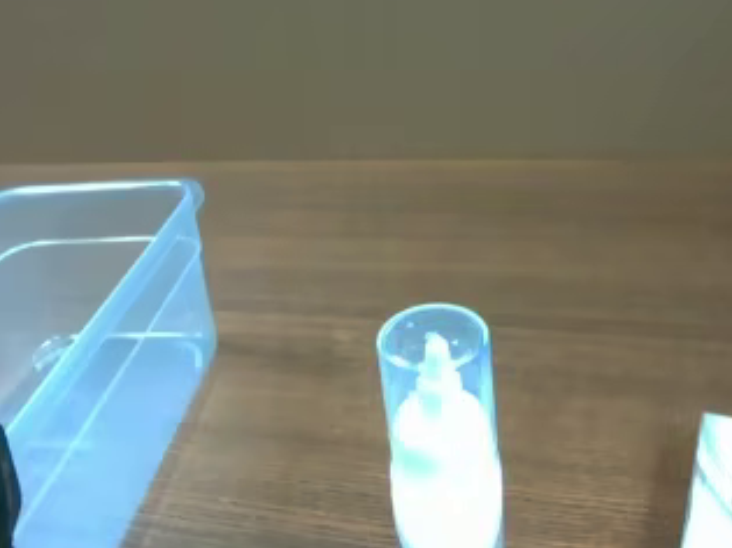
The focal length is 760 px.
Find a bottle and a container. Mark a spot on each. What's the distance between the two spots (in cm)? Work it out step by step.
Bottle: pixel (433, 337), depth ≈ 19.3 cm
Container: pixel (56, 286), depth ≈ 42.9 cm
Gap across the image ≈ 20.4 cm
Depth gap = 42.9 - 19.3 = 23.6 cm
Distance = √(gap across the image² + depth gap²) = √(20.4² + 23.6²) = 31.2 cm
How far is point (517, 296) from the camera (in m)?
0.44
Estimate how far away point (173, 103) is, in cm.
66.6
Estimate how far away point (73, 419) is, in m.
0.28
